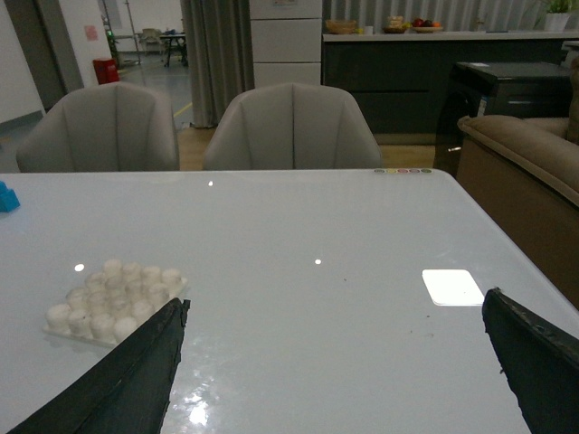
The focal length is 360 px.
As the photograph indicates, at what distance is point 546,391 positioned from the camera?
3.05 inches

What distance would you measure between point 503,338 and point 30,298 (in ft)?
1.92

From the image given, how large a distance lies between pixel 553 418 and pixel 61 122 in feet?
4.00

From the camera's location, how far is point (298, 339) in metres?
0.43

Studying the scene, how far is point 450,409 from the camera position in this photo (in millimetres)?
353

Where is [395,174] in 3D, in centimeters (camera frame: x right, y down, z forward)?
(25.3, -11.1, 86.1)

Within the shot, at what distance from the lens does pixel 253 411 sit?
353 mm

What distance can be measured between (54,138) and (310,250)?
34.27 inches

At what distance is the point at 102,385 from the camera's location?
0.07 m

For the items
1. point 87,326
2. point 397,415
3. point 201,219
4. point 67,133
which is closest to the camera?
point 397,415

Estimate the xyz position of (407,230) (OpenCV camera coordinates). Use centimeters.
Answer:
(21.1, 1.6, 64.7)

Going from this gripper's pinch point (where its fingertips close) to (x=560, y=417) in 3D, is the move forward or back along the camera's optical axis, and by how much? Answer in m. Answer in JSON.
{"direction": "back", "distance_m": 0.026}

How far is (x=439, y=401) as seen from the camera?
36.0cm

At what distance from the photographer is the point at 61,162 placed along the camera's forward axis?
40.66 inches

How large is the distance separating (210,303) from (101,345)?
0.14m

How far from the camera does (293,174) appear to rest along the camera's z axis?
87.5cm

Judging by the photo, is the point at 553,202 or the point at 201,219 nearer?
the point at 201,219

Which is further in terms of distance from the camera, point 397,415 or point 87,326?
point 87,326

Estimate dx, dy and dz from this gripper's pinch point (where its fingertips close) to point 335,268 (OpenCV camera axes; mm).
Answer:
(61, 50, 452)

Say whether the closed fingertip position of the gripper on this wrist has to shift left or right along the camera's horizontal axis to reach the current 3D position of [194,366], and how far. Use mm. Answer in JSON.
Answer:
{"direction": "left", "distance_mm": 114}

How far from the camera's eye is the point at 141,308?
1.412 feet

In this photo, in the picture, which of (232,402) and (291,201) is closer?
(232,402)

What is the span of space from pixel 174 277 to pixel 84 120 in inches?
29.67

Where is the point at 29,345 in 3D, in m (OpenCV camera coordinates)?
(-0.311, 0.149, 0.425)

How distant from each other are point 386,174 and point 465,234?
283 millimetres

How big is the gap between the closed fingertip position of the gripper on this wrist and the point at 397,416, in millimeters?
315

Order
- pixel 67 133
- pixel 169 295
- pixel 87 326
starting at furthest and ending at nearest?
pixel 67 133, pixel 169 295, pixel 87 326
